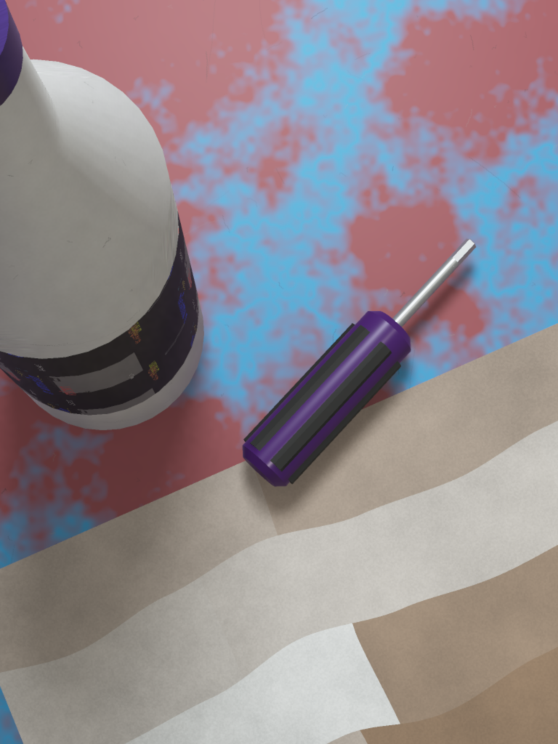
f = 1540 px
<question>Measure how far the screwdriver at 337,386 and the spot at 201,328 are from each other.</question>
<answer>5.6 centimetres</answer>
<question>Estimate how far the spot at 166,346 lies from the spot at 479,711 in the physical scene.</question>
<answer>18.6 centimetres</answer>
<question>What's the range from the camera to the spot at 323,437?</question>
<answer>57.0 centimetres</answer>
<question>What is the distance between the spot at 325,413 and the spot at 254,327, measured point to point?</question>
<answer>5.1 centimetres</answer>
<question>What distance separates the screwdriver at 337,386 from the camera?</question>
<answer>56.8 centimetres</answer>
